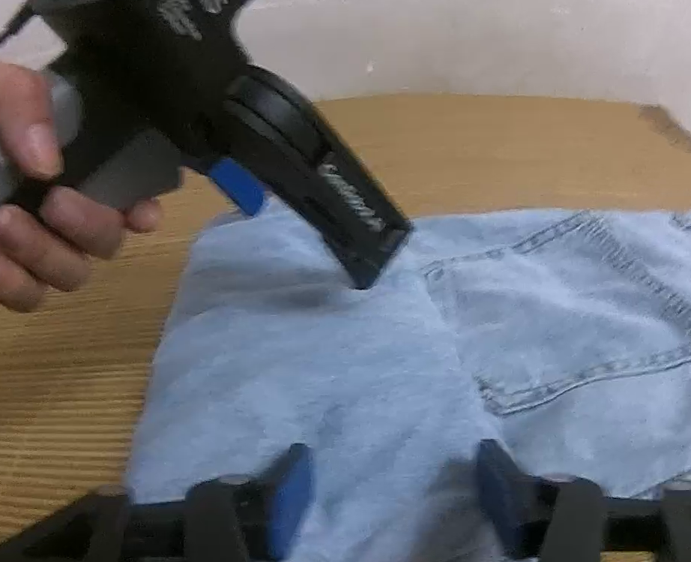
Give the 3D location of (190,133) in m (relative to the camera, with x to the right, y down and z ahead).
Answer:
(-0.050, -0.048, 0.173)

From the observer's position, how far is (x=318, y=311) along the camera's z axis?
23.1cm

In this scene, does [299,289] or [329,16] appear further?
[329,16]

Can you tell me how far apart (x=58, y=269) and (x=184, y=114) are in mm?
69

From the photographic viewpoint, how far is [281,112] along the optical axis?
0.17 metres

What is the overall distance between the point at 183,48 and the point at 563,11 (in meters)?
0.69

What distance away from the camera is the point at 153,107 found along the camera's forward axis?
16.8cm

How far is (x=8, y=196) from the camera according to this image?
155mm

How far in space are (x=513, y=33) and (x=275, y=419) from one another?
2.234 ft

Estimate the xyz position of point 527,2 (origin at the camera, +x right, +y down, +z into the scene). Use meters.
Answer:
(0.237, -0.381, 0.660)

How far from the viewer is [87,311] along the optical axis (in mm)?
307

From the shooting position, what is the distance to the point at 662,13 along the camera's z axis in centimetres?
65.3

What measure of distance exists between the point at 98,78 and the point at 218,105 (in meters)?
0.04

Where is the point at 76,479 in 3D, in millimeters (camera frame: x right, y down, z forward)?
(-112, 79, 202)

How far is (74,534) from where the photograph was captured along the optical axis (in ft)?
0.25

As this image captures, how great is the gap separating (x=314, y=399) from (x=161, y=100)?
11.0 centimetres

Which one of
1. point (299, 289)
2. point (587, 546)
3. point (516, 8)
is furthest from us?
point (516, 8)

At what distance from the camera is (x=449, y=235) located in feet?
0.97

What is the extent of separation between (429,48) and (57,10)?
0.63m

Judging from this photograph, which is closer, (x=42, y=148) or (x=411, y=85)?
(x=42, y=148)

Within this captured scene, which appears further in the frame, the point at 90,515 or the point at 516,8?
the point at 516,8

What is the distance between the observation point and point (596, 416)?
18.0cm

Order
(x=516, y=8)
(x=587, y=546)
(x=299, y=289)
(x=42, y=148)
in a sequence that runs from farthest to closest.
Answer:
(x=516, y=8), (x=299, y=289), (x=42, y=148), (x=587, y=546)
